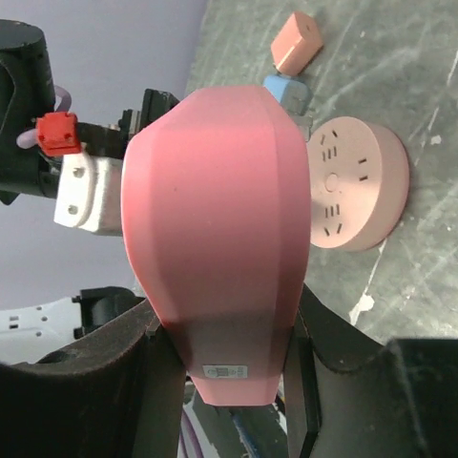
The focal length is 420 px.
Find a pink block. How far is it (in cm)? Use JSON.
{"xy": [216, 176], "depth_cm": 7.2}
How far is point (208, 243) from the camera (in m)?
0.07
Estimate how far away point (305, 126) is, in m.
0.40
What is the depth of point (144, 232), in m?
0.07
